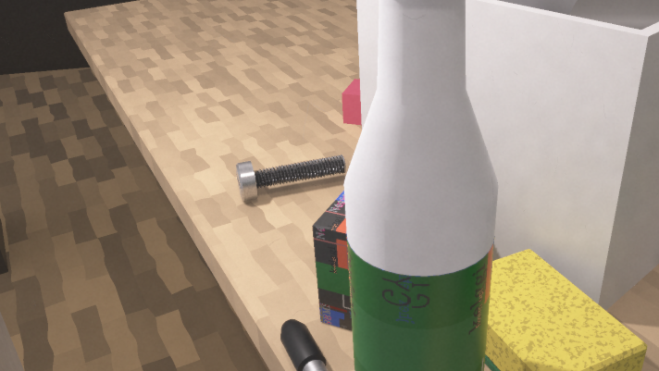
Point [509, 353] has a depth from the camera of 32.7 centimetres.
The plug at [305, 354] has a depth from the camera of 34.9 centimetres.
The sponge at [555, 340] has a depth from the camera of 32.4 centimetres.
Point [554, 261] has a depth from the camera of 38.7 centimetres.
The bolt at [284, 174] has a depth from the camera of 51.6 centimetres.
